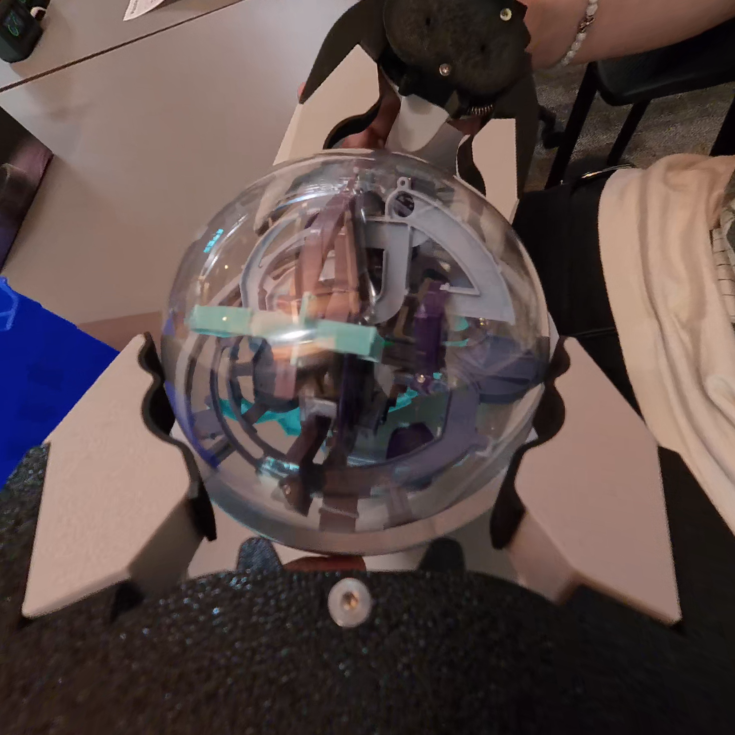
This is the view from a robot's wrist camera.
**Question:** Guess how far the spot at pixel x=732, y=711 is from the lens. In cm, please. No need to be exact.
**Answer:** 5 centimeters.

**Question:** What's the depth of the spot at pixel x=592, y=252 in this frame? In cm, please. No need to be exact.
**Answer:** 31 centimeters.

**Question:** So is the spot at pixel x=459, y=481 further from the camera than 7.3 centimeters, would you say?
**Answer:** Yes.

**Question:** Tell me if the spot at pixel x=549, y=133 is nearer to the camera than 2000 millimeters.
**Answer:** Yes.

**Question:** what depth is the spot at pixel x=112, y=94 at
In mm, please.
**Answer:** 415 millimeters.

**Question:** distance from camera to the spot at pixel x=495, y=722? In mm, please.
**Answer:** 42 millimeters.

